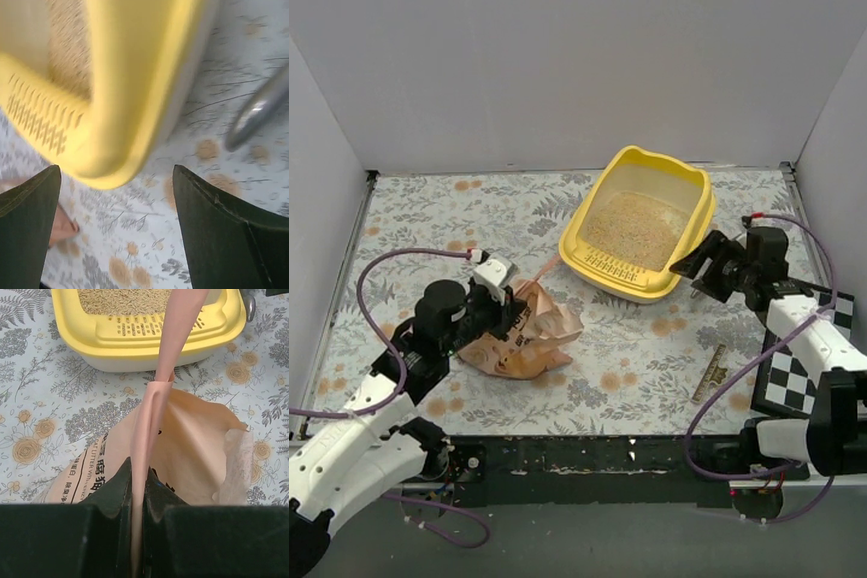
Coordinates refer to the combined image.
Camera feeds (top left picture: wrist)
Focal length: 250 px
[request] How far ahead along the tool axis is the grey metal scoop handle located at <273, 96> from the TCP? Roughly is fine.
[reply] Estimated 6cm.
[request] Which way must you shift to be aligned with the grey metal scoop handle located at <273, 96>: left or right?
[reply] That's right.
